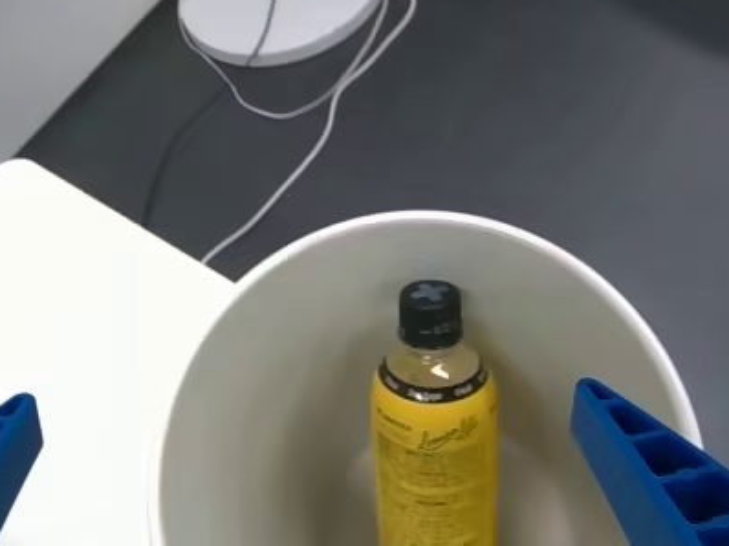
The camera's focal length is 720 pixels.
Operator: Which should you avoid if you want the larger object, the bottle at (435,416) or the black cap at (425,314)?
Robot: the black cap
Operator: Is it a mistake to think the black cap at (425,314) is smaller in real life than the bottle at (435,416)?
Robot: no
